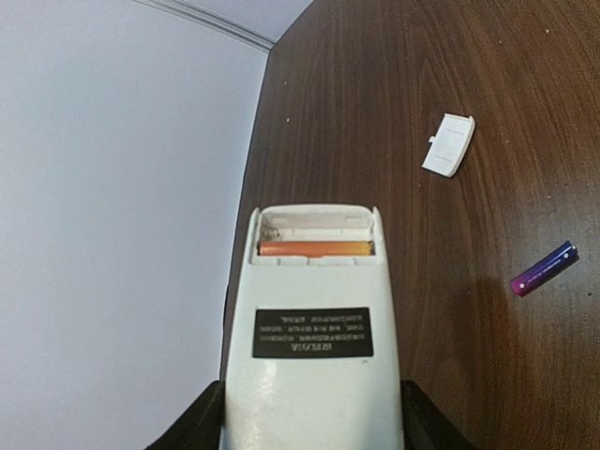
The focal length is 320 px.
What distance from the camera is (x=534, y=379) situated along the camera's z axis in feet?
0.435

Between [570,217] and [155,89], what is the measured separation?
708 millimetres

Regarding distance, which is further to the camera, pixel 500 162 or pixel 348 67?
pixel 348 67

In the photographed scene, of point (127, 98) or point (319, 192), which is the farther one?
point (127, 98)

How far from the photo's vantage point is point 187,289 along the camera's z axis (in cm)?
54.0

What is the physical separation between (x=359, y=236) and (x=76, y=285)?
20.78 inches

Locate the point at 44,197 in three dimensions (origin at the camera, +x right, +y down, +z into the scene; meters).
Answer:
(-0.470, -0.065, 0.425)

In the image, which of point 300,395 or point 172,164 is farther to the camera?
point 172,164

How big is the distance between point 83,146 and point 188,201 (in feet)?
0.787

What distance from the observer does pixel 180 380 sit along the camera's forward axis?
49.7cm

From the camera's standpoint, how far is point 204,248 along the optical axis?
22.48 inches

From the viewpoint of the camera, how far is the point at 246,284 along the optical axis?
10.7 cm

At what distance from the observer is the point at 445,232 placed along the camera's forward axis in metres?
0.212

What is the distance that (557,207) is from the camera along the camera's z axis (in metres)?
0.145

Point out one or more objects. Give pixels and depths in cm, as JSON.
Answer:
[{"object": "white remote control", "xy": [314, 328], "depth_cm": 9.5}, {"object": "blue-purple battery", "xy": [544, 268], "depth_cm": 14.2}]

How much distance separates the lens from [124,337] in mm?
464

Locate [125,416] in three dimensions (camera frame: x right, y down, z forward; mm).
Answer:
(-322, 321, 428)
